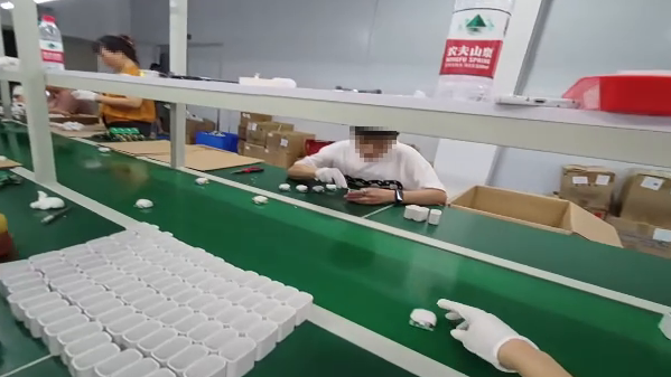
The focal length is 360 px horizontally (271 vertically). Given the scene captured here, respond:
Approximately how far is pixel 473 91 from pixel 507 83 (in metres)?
3.284

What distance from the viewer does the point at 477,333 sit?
484mm

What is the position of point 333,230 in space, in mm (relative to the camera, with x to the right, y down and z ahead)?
(-6, 144, 962)

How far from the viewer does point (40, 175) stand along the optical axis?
123.3cm

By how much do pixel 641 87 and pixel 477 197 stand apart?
1.528 meters

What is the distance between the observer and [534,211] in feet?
5.186

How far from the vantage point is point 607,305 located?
663mm

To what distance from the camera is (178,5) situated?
47.40 inches

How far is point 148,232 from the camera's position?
778mm

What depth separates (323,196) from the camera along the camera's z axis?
4.279 ft

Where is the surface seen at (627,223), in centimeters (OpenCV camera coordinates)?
(231.4, 36.3, 283.0)

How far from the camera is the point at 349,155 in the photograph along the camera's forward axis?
1.437 m

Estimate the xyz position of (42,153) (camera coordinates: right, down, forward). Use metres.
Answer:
(-0.955, -0.154, 1.165)

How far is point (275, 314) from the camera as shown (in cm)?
52.7
